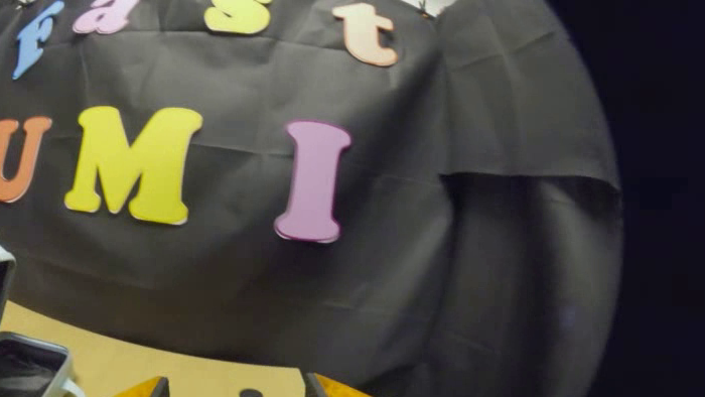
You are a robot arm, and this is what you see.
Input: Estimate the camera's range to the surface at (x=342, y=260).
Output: 81.4 cm
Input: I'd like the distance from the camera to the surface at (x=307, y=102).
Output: 79.7 cm
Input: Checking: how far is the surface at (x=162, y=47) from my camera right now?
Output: 71.2 cm
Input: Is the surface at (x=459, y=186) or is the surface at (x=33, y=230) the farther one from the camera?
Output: the surface at (x=459, y=186)
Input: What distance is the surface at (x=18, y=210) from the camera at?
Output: 55.1 cm
